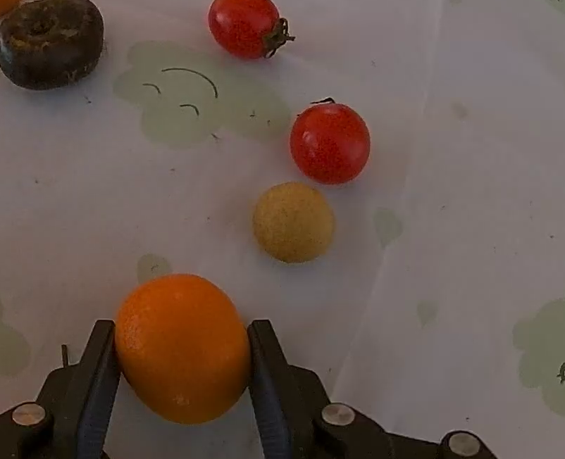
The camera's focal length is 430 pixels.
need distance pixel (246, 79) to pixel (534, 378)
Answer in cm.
15.3 cm
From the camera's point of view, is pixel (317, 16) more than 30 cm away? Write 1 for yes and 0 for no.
0
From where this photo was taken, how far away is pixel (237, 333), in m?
0.107 m
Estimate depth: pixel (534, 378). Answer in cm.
13.1 cm
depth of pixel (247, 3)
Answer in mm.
139 mm
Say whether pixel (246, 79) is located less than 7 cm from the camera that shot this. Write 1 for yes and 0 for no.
0
